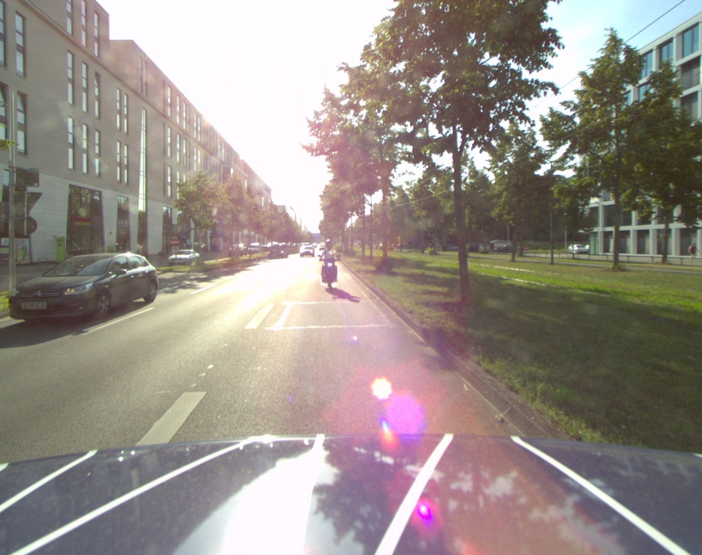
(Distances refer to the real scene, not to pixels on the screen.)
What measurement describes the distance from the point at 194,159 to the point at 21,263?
40138 mm

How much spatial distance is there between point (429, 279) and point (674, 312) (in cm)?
809

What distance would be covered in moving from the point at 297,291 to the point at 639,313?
949 centimetres

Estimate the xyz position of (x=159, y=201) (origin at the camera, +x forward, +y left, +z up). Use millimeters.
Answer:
(47879, 25750, 10127)

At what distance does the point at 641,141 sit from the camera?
648 inches

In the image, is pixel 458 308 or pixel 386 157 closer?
pixel 458 308

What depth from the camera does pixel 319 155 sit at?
1698 centimetres

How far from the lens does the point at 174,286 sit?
52.9 feet

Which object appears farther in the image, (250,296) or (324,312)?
(250,296)

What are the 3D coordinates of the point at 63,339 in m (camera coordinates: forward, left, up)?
(7.09, 5.62, -1.20)

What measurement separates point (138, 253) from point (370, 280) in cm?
3721

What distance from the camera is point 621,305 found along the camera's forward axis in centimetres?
980

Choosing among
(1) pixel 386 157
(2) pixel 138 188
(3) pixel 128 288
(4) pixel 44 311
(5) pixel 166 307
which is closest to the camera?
(4) pixel 44 311

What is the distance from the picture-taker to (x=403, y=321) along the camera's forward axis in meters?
7.61

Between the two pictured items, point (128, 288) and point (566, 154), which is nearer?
point (128, 288)

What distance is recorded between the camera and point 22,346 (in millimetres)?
6581

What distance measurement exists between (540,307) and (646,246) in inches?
1879

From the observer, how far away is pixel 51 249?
28.6 metres

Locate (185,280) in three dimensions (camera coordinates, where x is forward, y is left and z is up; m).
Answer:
(19.04, 8.65, -0.14)

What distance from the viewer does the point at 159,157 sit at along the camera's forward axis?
4757cm

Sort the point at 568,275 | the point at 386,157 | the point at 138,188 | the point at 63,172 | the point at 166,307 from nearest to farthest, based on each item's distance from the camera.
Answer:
the point at 166,307
the point at 386,157
the point at 568,275
the point at 63,172
the point at 138,188

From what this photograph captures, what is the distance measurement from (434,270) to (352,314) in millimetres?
13610

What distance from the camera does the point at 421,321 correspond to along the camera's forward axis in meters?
7.31
